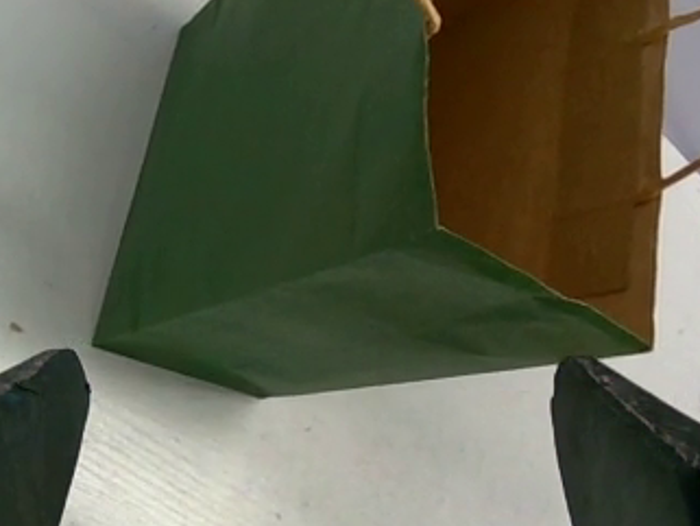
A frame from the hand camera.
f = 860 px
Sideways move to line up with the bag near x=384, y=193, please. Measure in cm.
1.7cm to the right.
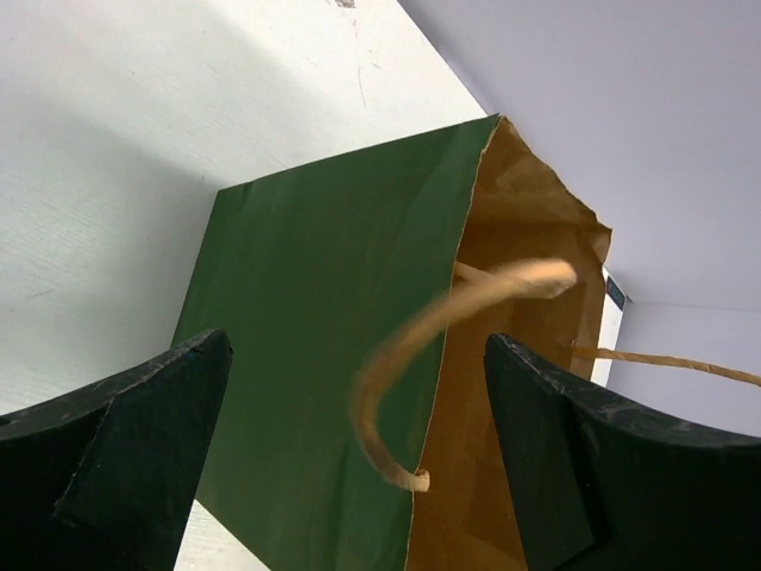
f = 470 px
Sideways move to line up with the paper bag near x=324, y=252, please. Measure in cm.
1.9cm to the left.
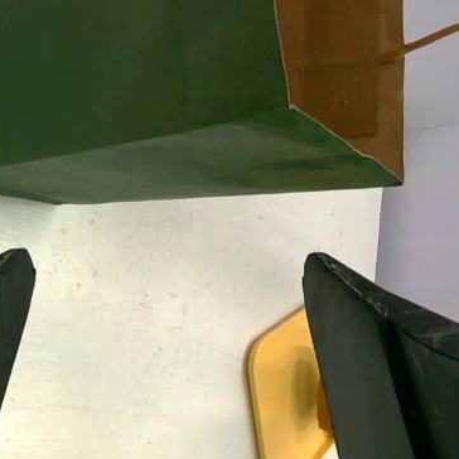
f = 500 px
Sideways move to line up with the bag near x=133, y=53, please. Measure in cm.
1.5cm to the left.
